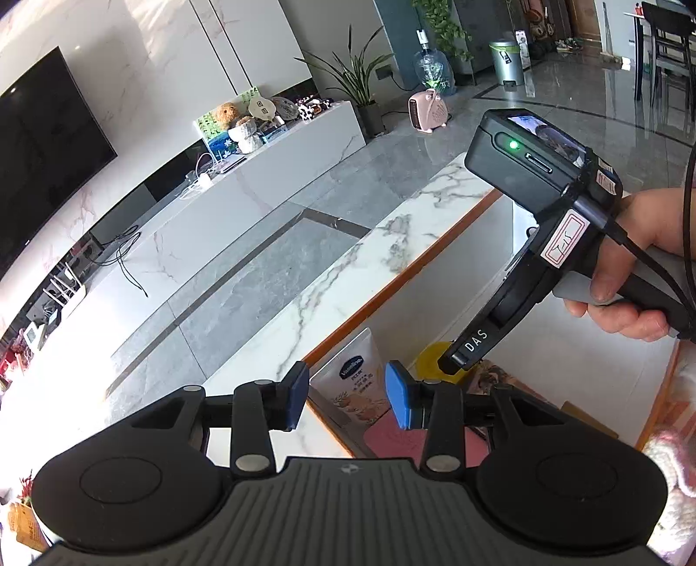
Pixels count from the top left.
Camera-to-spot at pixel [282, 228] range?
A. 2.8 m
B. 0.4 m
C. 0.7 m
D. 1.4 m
D. 1.4 m
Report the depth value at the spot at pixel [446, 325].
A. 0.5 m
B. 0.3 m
B. 0.3 m
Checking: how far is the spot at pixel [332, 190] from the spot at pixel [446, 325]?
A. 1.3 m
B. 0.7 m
A. 1.3 m
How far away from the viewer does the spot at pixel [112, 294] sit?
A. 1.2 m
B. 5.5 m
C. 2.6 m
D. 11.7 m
A. 1.2 m
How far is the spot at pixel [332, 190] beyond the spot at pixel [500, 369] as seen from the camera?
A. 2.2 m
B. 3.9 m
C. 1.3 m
C. 1.3 m
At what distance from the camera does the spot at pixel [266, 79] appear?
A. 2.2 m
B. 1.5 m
B. 1.5 m
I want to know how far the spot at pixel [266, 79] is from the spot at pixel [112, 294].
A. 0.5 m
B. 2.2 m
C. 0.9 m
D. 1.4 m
D. 1.4 m
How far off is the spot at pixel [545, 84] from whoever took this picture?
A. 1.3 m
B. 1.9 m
B. 1.9 m
